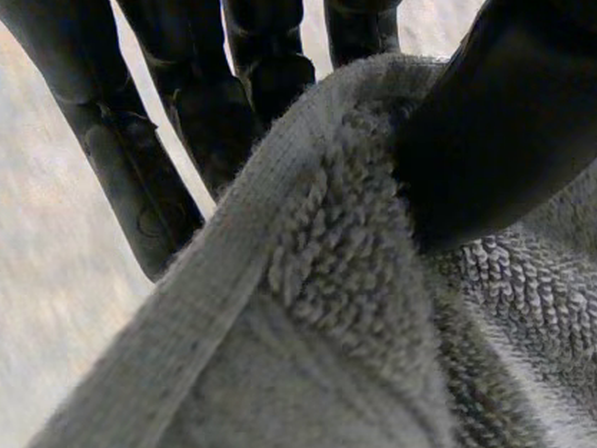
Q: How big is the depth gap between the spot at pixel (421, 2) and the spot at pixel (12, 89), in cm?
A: 12.4 centimeters behind.
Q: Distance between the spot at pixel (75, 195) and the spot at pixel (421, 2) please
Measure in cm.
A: Estimated: 40.6 centimeters.
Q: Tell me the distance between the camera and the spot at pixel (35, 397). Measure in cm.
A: It's about 48.4 centimeters away.
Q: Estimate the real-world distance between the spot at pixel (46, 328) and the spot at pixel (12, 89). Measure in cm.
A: About 20.1 centimeters.
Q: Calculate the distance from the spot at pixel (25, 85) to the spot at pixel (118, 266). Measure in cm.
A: Looks like 16.8 centimeters.
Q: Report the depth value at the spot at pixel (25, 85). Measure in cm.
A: It's roughly 49.8 centimeters from the lens.
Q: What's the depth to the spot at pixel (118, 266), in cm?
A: About 51.1 centimeters.
